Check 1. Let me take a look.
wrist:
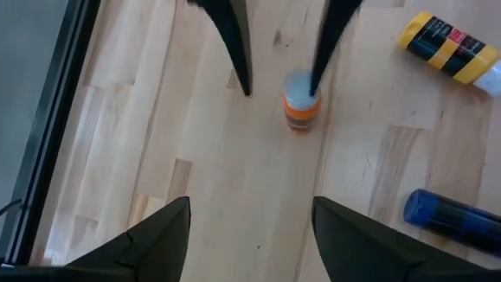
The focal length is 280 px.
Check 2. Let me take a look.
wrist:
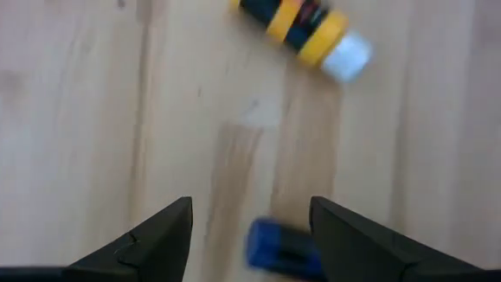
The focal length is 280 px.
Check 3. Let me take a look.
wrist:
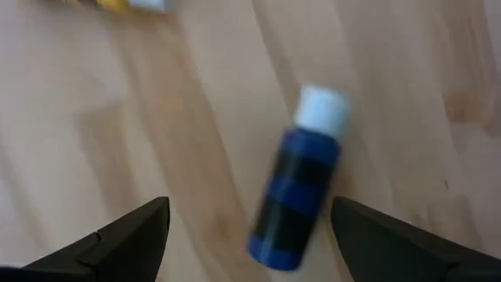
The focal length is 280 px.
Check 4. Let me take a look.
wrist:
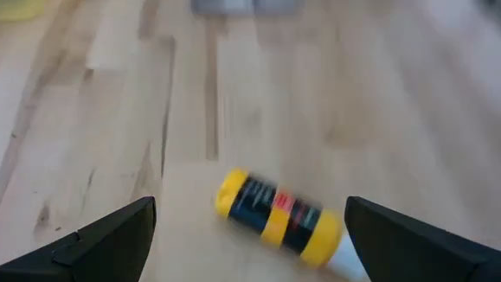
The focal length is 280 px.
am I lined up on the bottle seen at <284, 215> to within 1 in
no
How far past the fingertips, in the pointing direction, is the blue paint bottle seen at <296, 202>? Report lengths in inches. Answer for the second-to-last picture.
1.3 in from the fingertips.
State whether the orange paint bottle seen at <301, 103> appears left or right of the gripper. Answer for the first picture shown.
It's right for the orange paint bottle seen at <301, 103>.
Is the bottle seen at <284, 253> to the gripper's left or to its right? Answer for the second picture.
Right, no doubt.
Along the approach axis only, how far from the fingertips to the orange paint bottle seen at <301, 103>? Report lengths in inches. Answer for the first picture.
Estimated 4.8 in.
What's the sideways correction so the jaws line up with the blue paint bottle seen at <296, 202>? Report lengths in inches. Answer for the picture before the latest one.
Something like 1.0 in right.
